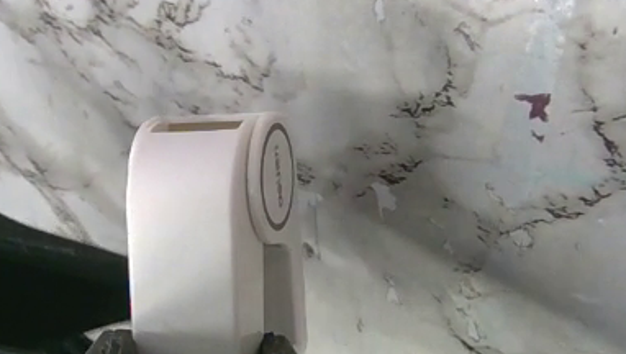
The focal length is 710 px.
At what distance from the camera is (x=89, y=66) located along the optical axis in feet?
0.834

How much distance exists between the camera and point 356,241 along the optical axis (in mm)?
186

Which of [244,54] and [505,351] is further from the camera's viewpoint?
[244,54]

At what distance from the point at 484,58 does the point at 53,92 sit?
0.199 m

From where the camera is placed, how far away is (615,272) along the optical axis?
13.7cm

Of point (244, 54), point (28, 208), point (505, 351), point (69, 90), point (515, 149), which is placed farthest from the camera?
point (28, 208)

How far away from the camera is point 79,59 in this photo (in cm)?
25.7

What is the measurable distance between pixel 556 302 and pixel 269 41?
9.0cm

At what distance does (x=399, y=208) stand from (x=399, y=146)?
16mm

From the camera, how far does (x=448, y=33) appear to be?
0.144 metres

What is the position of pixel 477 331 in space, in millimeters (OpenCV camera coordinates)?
(38, 36, 167)

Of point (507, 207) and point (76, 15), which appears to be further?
point (76, 15)

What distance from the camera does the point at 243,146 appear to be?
0.130m

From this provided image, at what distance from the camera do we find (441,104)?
0.497ft

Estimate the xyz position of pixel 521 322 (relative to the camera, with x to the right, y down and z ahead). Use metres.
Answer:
(0.045, 0.032, 0.157)

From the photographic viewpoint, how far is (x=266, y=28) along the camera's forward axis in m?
0.181

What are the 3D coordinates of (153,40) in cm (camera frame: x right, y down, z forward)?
(-4.9, -4.1, 21.7)

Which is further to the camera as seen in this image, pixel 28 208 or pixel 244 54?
pixel 28 208

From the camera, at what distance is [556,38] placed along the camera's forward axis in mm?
130

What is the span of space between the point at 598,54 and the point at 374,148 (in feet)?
0.184

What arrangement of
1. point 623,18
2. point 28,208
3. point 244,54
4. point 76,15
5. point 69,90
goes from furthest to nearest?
point 28,208 → point 69,90 → point 76,15 → point 244,54 → point 623,18

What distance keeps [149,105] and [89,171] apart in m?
0.070

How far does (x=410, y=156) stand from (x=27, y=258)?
0.319ft
